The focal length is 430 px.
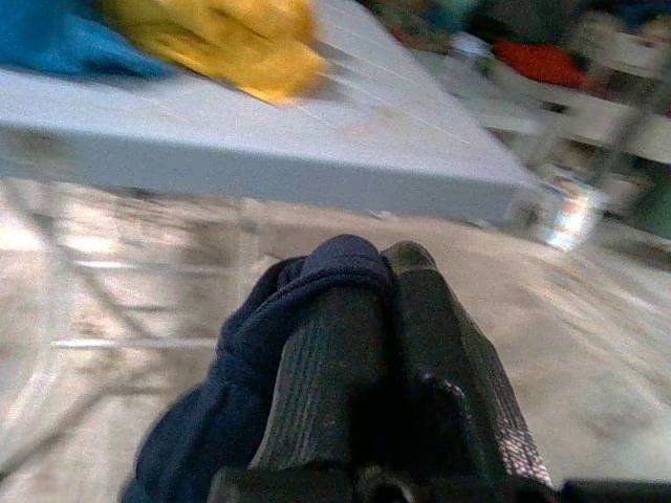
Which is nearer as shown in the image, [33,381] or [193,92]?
[193,92]

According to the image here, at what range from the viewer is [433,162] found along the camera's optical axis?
338 mm

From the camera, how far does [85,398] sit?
33.33 inches

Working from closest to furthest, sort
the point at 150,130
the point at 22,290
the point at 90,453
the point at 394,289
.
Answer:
1. the point at 394,289
2. the point at 150,130
3. the point at 90,453
4. the point at 22,290

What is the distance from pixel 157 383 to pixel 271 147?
771 millimetres

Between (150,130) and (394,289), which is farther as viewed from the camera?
(150,130)

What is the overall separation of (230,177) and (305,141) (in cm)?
6.4

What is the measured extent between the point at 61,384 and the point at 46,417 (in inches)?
2.68

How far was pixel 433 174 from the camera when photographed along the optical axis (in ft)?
1.068

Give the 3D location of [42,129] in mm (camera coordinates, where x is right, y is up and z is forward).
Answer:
(-170, 69, 250)

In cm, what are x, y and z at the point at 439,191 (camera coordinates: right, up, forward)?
(8.2, 4.4, 33.4)

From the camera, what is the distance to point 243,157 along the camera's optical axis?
0.285m

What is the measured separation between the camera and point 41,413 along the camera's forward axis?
0.812 metres

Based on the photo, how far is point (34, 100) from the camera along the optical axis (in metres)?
0.274

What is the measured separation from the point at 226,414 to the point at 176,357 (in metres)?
0.950

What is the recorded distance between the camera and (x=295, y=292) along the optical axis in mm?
72

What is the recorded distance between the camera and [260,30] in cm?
37.9

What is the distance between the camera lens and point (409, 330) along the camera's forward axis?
65 mm

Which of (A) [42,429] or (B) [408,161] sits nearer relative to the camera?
(B) [408,161]

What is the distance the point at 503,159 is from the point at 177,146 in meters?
0.272

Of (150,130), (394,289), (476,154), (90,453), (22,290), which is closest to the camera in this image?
(394,289)

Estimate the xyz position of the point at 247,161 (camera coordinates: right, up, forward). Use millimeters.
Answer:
(-58, 57, 287)
